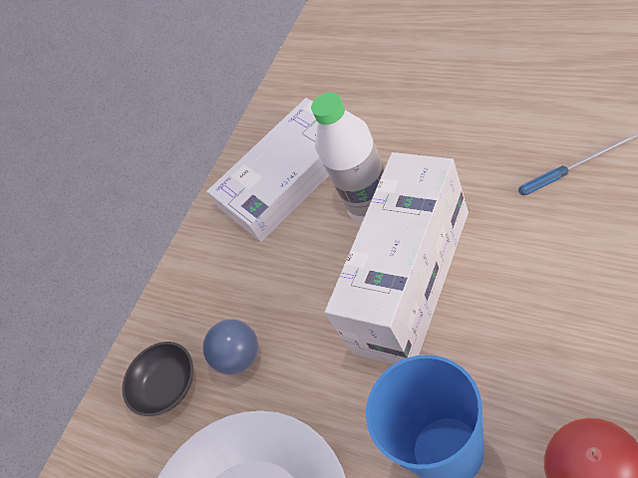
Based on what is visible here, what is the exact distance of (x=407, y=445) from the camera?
617 mm

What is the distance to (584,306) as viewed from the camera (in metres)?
0.66

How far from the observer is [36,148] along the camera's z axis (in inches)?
97.93

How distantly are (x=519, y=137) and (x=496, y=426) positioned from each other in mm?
329

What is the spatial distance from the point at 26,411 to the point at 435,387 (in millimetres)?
1566

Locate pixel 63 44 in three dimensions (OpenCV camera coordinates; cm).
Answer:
(-101.0, -77.0, 281.1)

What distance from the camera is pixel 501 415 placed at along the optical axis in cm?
62.8

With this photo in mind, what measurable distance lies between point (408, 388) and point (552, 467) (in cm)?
12.6

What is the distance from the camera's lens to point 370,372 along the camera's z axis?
692 mm

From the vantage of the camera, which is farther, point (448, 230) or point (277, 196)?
point (277, 196)

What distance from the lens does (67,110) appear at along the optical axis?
2.56 metres

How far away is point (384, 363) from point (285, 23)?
6.327 feet

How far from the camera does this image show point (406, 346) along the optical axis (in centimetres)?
64.9

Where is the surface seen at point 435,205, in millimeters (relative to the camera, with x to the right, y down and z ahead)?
(108, -31, 661)

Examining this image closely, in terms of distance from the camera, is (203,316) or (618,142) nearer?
(618,142)

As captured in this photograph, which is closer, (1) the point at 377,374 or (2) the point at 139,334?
(1) the point at 377,374

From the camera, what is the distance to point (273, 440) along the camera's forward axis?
674mm
